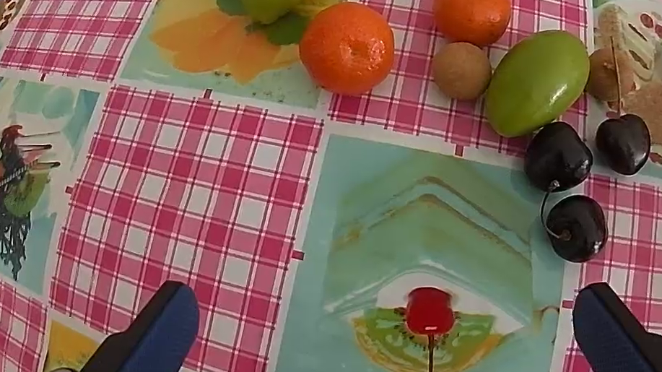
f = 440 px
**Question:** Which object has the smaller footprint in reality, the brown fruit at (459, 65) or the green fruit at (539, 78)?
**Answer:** the brown fruit

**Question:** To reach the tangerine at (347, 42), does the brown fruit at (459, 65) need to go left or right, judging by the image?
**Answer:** left

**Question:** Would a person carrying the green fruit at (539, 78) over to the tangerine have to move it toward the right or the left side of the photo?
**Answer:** left

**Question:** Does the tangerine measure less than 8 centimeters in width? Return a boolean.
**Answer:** true

